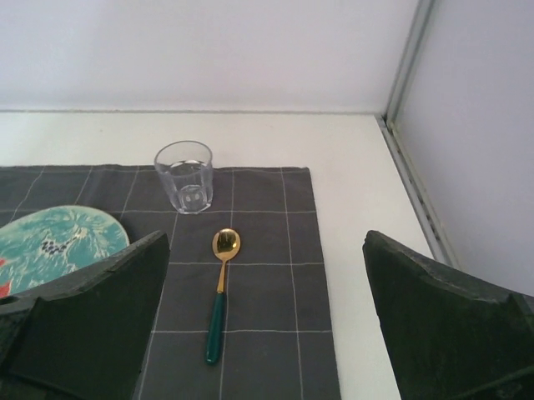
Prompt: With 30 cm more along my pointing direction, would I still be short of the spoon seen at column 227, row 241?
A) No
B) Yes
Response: A

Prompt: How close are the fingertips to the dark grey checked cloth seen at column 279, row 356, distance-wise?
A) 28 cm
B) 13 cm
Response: A

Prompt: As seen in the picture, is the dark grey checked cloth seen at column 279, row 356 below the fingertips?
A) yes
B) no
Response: A

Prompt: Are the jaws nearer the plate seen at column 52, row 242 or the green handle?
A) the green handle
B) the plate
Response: A

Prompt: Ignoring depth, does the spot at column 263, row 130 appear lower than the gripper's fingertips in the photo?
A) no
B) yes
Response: A

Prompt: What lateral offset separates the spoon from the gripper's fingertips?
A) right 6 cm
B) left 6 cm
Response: B

